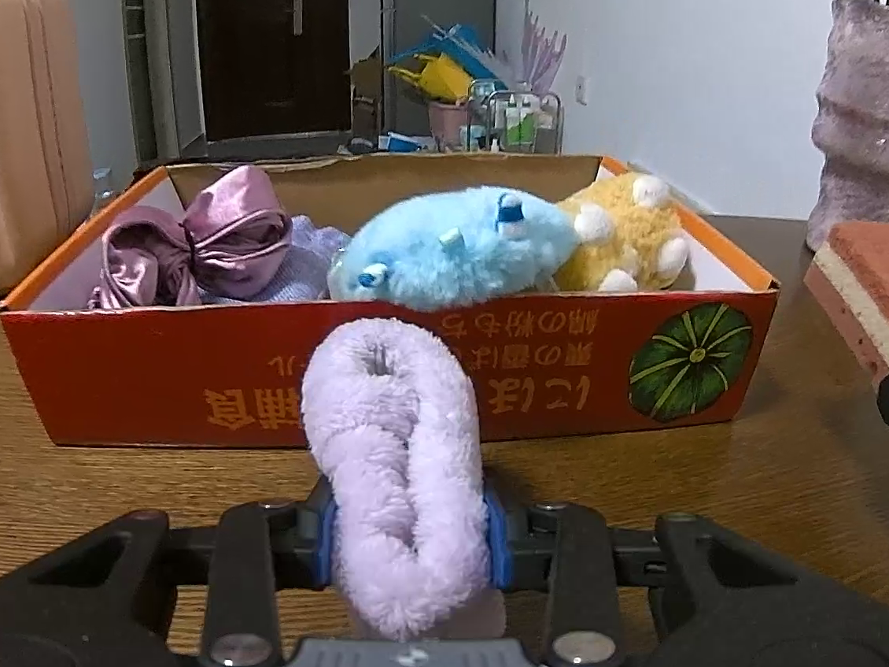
In the picture, if the yellow plush toy at 634,246 slid a little to the left, would the sideways gap between the yellow plush toy at 634,246 and the pale blue plush toy at 441,250 widen? -> no
Which side of the pale blue plush toy at 441,250, left or right in the camera view, faces away from the yellow plush toy at 634,246? -> left
